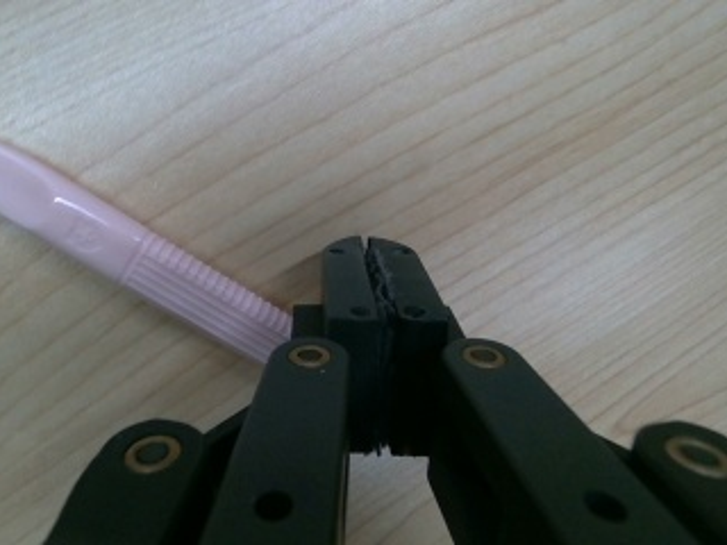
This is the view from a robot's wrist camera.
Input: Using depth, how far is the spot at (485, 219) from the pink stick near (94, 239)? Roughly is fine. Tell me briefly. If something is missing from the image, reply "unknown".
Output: roughly 8 cm
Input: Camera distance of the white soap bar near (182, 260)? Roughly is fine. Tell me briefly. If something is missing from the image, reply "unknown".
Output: unknown
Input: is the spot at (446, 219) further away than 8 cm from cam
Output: yes
